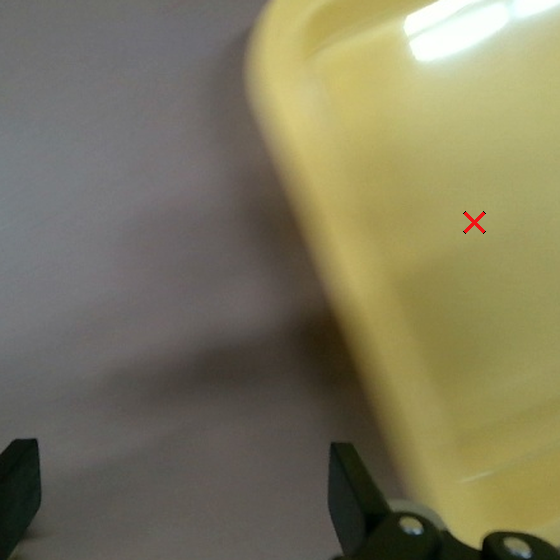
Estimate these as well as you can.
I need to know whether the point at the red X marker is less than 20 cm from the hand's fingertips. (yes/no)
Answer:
Yes
